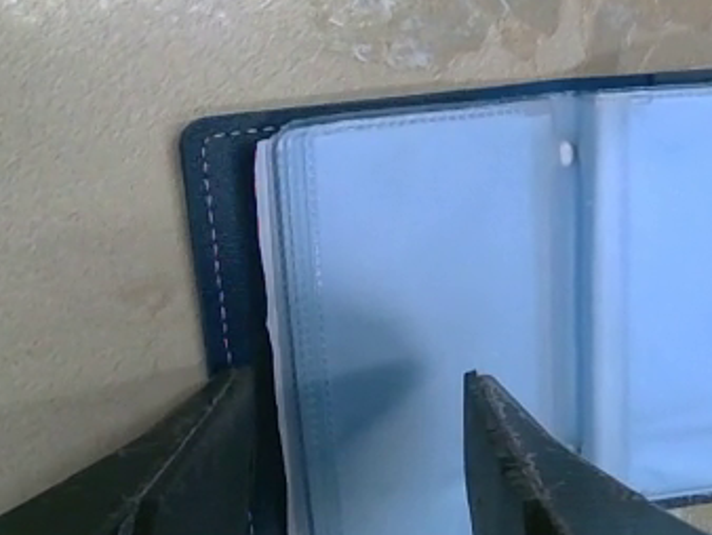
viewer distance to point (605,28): 178 millimeters.
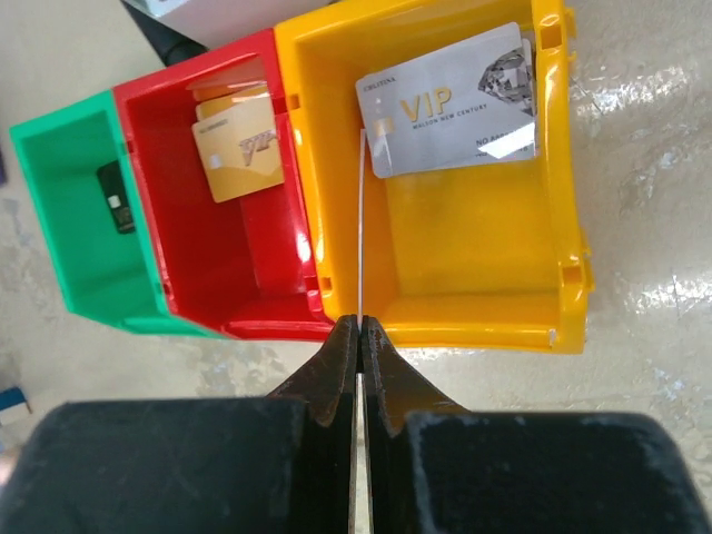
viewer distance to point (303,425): 38 millimeters.
